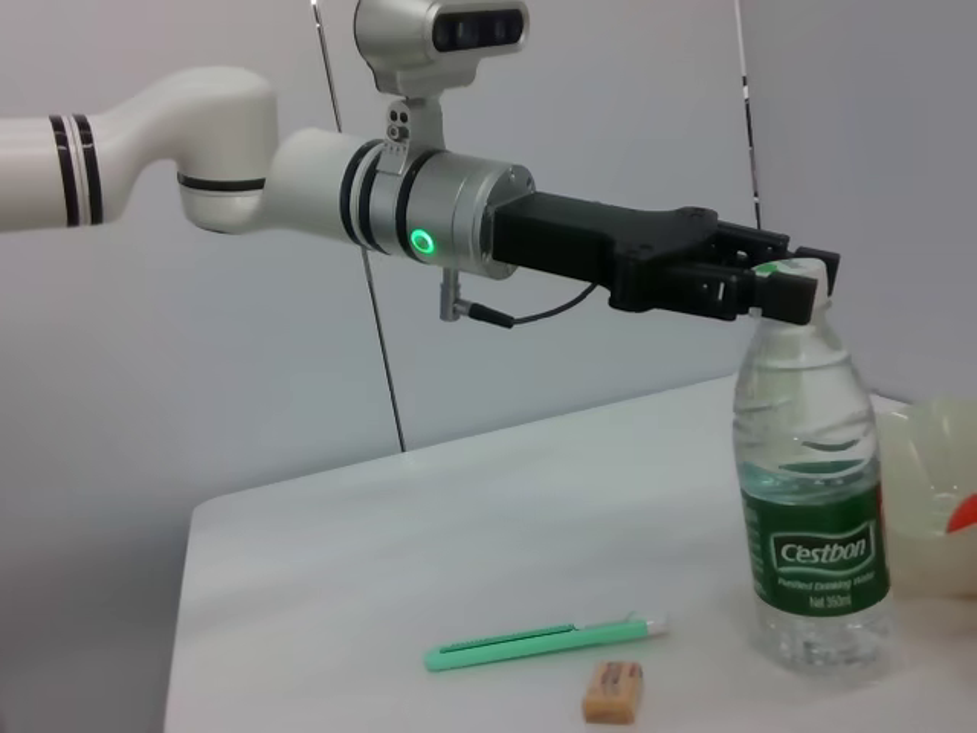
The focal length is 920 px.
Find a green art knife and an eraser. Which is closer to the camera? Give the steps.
Green art knife: pixel (542, 643), depth ≈ 47.7 cm
Eraser: pixel (611, 691), depth ≈ 41.4 cm
Depths: 41.4 < 47.7
Answer: eraser
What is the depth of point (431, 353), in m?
0.886
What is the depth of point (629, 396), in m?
0.952
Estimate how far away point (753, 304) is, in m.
0.382
